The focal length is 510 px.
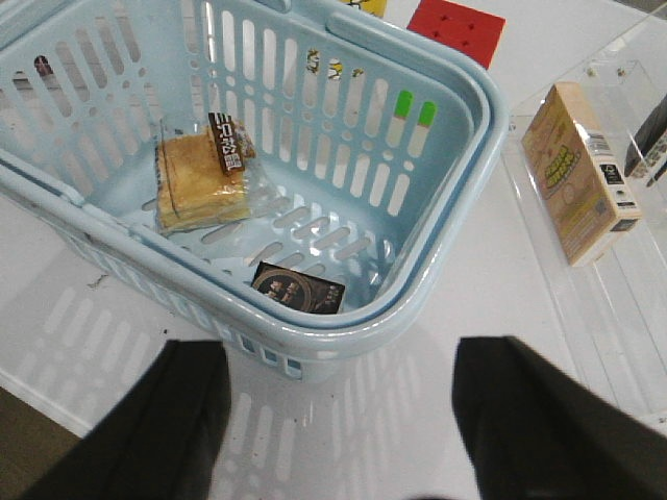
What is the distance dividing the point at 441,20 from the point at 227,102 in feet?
0.758

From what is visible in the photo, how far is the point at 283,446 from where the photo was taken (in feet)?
1.241

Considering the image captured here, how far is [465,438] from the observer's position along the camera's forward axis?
0.106 m

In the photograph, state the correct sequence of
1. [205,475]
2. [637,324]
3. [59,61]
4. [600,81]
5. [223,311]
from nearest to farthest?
[205,475] → [223,311] → [59,61] → [637,324] → [600,81]

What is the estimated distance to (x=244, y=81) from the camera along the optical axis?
17.10 inches

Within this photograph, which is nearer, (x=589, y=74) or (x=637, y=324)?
(x=637, y=324)

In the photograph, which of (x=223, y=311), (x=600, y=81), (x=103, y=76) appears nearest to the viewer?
(x=223, y=311)

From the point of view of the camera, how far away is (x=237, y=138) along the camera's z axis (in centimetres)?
43.5

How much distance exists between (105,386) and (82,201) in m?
0.186

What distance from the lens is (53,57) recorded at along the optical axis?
35.6 centimetres

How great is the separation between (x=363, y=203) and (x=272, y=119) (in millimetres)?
111

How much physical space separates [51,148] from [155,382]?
13.92 inches

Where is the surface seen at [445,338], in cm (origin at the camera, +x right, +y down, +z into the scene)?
(9.7, 8.5, 43.4)

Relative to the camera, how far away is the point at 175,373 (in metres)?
0.098

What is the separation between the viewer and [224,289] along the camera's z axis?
23.7cm

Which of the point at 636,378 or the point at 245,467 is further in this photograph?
the point at 636,378

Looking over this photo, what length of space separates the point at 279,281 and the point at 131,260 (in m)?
0.172

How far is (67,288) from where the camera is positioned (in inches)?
16.88

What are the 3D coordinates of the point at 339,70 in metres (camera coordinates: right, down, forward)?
(0.007, -0.125, 0.385)

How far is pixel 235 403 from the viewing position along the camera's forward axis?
1.283 feet

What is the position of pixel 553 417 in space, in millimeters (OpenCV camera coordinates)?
(36, 29, 84)

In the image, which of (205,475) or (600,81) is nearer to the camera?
(205,475)

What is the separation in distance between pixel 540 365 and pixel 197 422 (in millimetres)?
62
